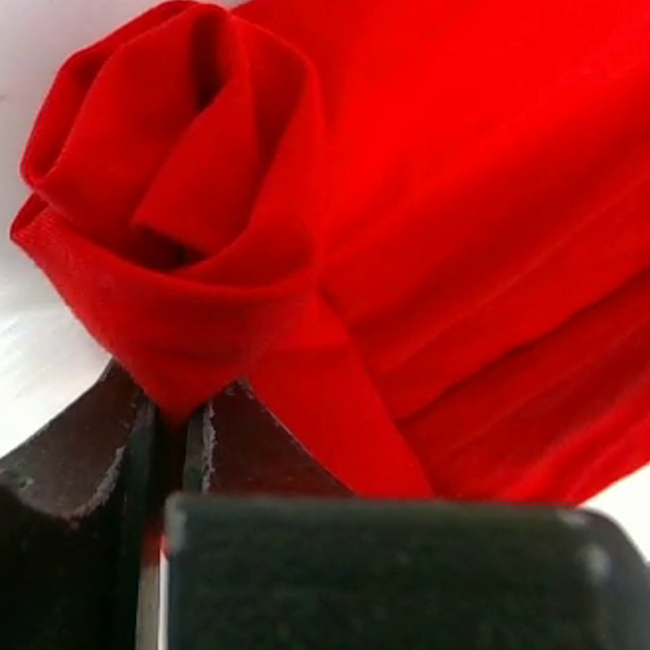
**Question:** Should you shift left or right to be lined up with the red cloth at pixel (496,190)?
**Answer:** right

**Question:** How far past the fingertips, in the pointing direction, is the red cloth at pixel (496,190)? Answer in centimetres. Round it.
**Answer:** 4 centimetres

